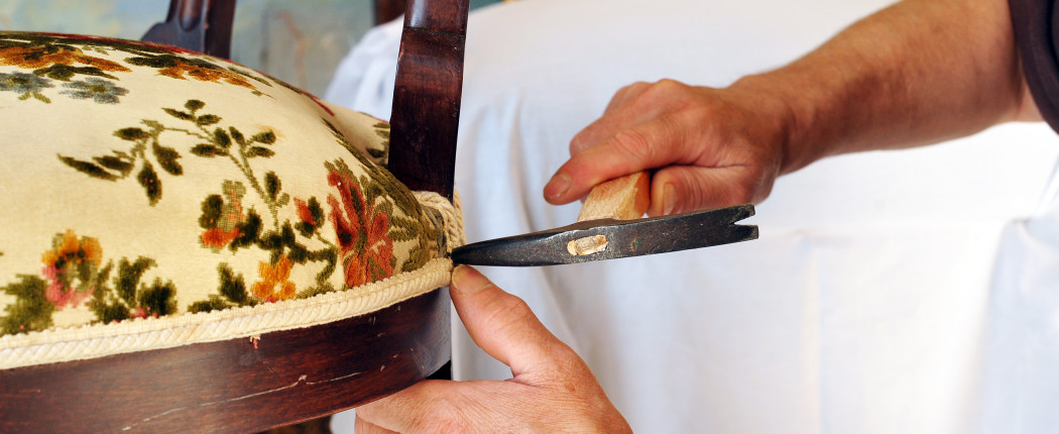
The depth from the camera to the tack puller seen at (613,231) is 394 millimetres.
